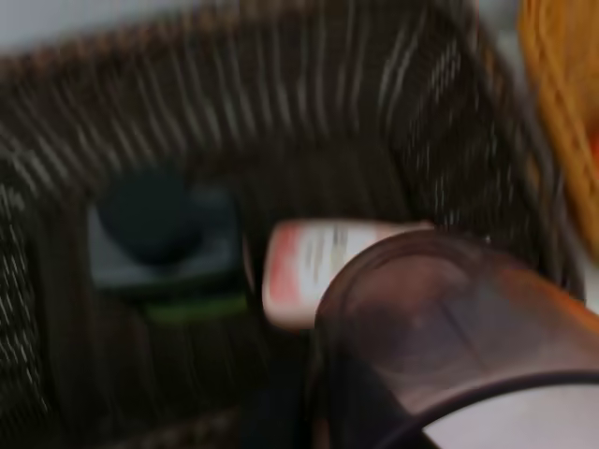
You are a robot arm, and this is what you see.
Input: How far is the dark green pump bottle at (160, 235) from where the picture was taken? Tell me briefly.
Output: 0.212 metres.
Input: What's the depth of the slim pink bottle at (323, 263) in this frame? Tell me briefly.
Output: Estimated at 0.284 metres.
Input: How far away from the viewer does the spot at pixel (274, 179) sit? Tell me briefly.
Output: That's 0.348 metres.
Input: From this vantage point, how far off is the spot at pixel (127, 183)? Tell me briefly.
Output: Approximately 0.218 metres.
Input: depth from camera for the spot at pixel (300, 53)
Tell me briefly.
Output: Close to 0.332 metres.
